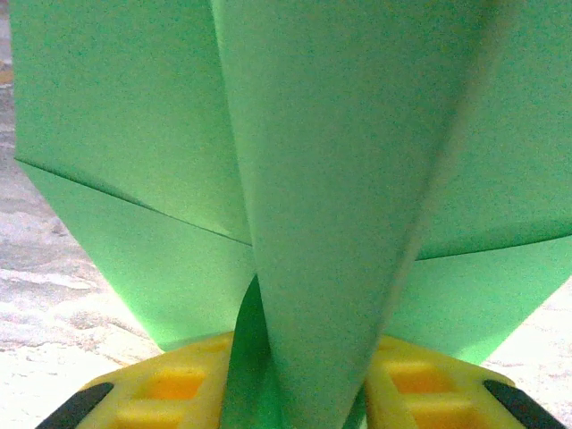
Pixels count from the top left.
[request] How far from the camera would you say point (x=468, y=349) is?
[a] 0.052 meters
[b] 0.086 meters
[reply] [b] 0.086 meters
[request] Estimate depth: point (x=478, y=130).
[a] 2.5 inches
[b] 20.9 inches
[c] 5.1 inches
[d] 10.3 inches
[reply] [a] 2.5 inches
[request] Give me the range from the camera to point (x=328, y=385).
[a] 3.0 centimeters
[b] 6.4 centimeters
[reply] [b] 6.4 centimeters
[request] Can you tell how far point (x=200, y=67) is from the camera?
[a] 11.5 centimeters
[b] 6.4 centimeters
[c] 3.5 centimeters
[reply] [b] 6.4 centimeters
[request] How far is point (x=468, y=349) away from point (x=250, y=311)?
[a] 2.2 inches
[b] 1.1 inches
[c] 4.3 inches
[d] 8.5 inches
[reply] [a] 2.2 inches
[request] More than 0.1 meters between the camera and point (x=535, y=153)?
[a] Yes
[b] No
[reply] [b] No
